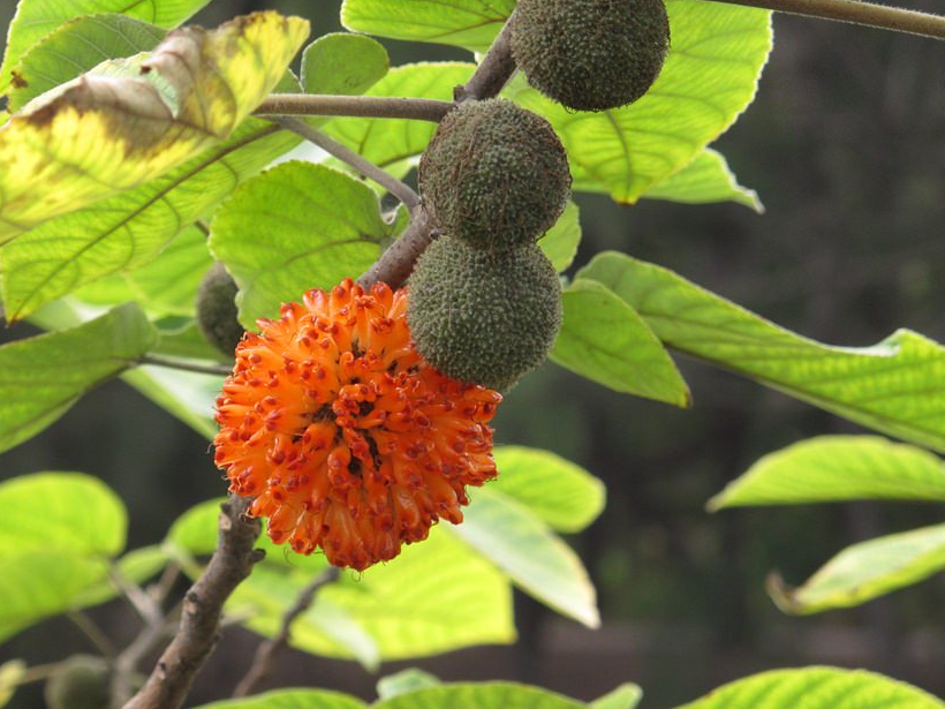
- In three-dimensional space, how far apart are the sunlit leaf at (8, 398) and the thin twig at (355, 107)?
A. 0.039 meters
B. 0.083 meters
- B. 0.083 meters
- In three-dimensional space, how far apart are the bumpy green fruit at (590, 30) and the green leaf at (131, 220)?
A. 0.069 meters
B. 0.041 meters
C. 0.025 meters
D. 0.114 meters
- A. 0.069 meters
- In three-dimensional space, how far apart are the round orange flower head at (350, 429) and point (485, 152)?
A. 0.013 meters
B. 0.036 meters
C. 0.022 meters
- B. 0.036 meters
